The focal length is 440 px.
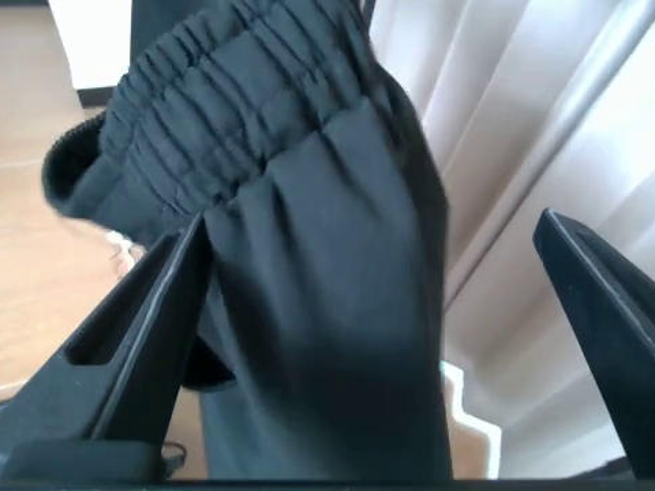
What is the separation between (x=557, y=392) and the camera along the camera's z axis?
3.134 ft

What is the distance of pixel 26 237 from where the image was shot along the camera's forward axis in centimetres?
140.1

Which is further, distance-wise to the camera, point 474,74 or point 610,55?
point 474,74

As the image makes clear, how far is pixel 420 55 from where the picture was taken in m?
0.997

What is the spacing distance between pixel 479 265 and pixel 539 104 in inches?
16.83

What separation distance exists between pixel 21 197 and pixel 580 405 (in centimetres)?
172.7

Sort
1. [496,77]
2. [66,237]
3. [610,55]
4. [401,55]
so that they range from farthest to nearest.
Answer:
[66,237], [401,55], [496,77], [610,55]

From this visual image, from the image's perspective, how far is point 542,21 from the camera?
2.358 ft

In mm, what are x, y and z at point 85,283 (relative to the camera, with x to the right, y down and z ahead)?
(-726, 113, 1342)

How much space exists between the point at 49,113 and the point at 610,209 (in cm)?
190.1

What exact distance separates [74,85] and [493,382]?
187.7cm

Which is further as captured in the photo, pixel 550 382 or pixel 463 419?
pixel 463 419

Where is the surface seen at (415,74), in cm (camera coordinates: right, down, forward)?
(20.9, -40.4, 102.9)

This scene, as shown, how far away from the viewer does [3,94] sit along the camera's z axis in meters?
1.744

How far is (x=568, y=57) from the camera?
2.286 ft

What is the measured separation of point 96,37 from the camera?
66.49 inches

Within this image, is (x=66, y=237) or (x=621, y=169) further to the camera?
(x=66, y=237)

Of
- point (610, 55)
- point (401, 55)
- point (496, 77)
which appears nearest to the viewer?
point (610, 55)

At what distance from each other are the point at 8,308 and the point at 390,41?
127.7cm

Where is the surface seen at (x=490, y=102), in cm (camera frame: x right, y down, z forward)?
(32.5, -28.4, 86.0)

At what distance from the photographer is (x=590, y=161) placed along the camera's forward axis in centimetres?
73.8

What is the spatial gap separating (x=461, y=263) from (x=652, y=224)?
493 millimetres

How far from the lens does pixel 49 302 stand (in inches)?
51.02
